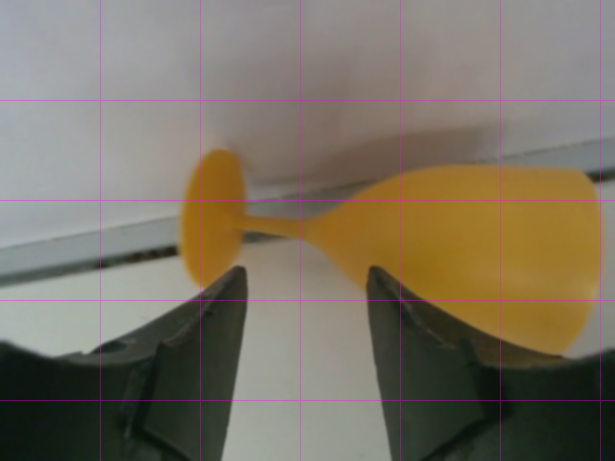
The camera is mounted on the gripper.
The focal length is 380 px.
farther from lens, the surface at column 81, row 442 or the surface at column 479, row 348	the surface at column 479, row 348
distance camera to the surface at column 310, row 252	23.5 cm
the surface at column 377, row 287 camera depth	12.6 cm
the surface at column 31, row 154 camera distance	18.5 cm
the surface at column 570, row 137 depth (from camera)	24.0 cm
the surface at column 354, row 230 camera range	17.8 cm
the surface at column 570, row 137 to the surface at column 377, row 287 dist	20.1 cm
